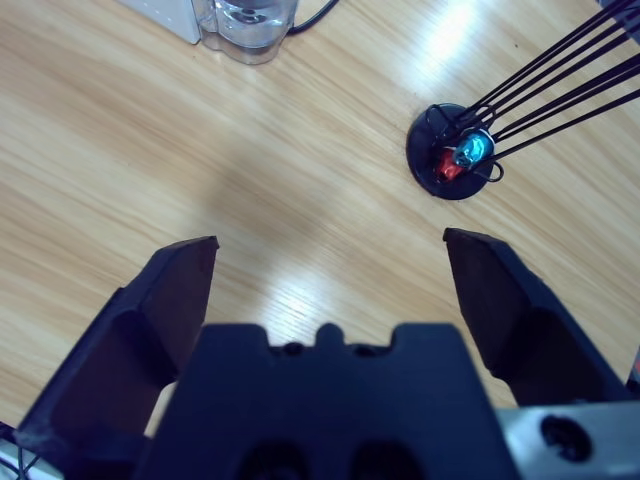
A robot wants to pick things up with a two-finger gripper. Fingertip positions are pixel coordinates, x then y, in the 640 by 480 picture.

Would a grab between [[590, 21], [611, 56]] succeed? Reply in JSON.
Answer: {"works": false, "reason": "off_balance"}

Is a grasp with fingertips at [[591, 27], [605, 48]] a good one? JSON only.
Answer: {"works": false, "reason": "off_balance"}

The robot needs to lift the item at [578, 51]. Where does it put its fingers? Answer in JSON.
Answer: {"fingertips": [[566, 42], [579, 66]]}

